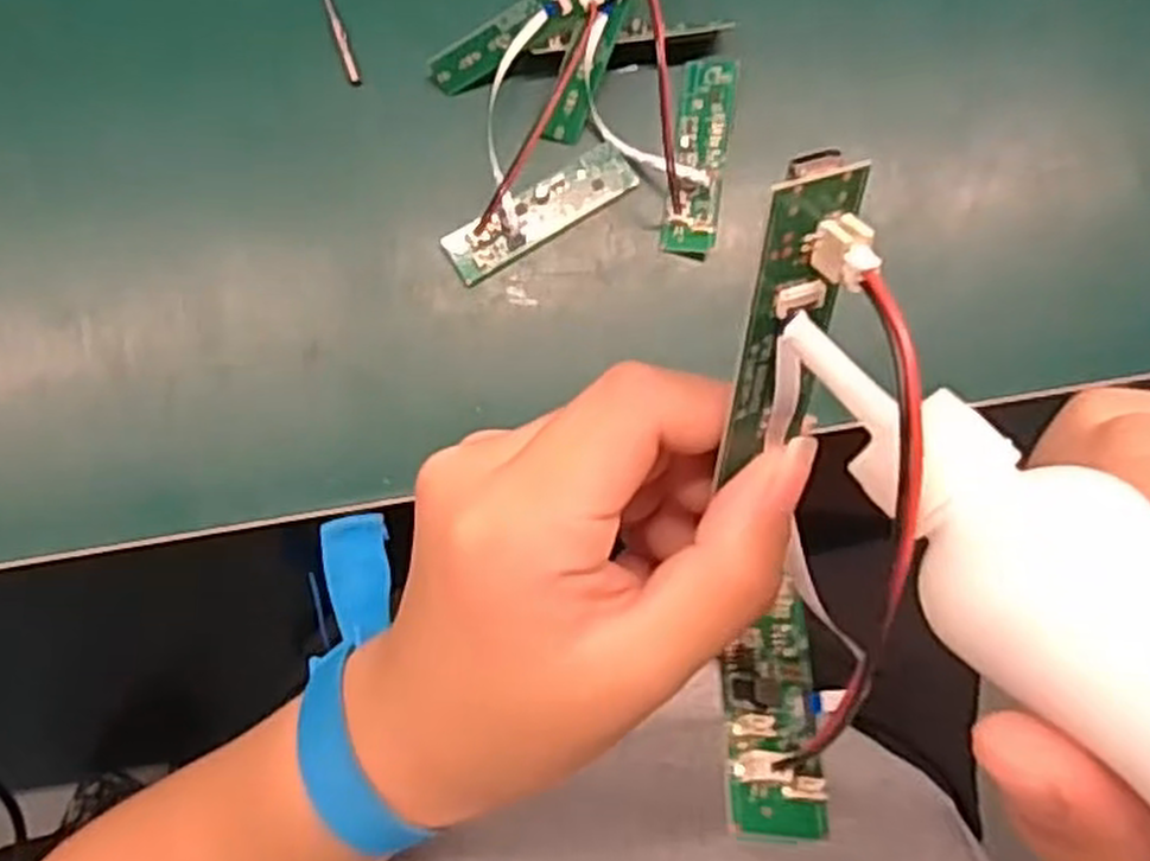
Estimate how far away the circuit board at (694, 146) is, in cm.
39.1
